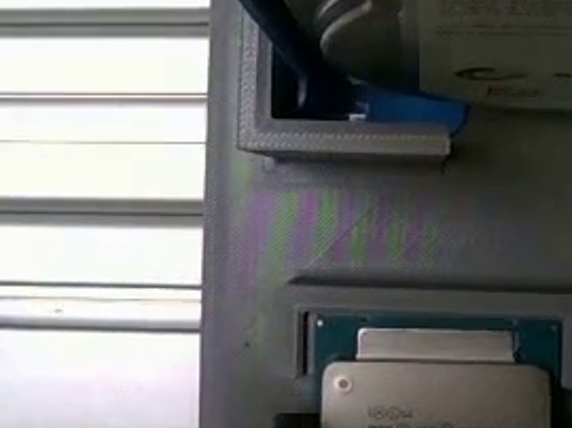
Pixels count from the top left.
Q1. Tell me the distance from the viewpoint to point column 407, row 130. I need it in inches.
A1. In this image, the depth of point column 407, row 130 is roughly 4.9 in.

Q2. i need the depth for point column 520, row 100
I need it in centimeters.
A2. Point column 520, row 100 appears at a camera distance of 14.2 cm.

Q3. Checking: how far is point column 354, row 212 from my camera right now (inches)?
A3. The distance between the lens and point column 354, row 212 is 6.5 in.

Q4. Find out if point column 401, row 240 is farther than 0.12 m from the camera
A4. yes

